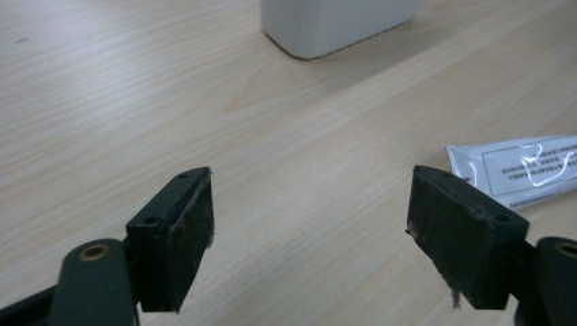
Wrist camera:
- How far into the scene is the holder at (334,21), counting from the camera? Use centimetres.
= 21.1
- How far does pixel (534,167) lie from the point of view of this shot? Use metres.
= 0.163
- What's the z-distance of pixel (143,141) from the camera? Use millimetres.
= 179
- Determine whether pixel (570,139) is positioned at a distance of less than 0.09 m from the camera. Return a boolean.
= false
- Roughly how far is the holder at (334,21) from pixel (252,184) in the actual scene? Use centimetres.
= 13.2
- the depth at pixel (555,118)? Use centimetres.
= 21.6
